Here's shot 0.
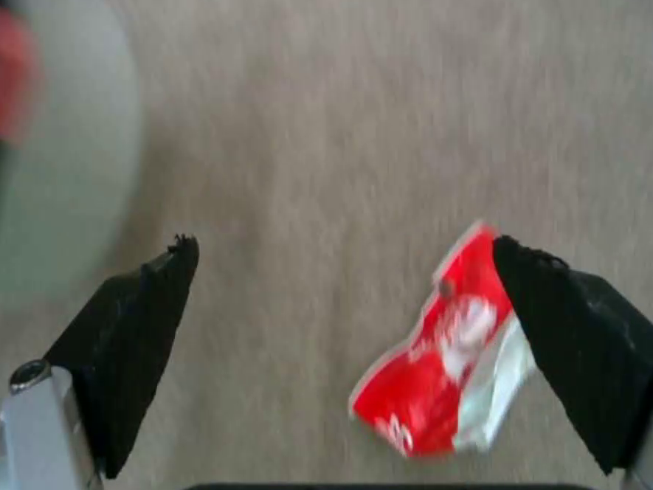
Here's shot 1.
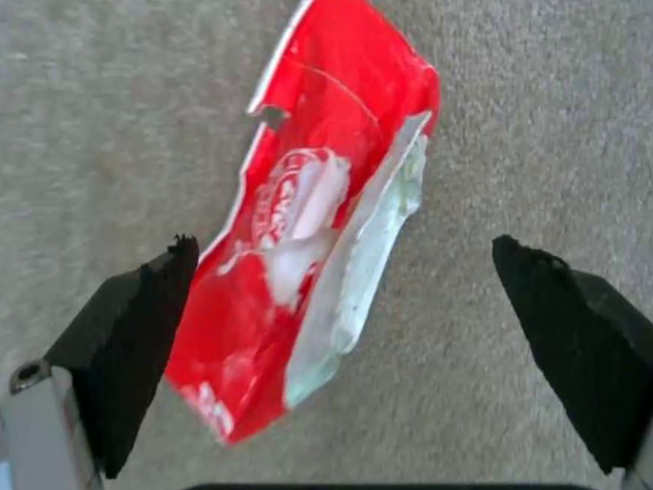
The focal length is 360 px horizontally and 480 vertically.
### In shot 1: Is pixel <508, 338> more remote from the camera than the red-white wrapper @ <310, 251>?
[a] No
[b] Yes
b

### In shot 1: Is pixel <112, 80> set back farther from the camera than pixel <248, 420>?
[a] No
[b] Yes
b

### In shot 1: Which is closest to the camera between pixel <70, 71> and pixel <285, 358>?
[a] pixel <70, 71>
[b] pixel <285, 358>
b

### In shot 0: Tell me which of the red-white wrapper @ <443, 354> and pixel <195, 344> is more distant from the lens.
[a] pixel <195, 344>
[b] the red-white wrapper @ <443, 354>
a

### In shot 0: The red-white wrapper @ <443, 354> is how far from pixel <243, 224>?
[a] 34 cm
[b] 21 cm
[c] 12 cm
b

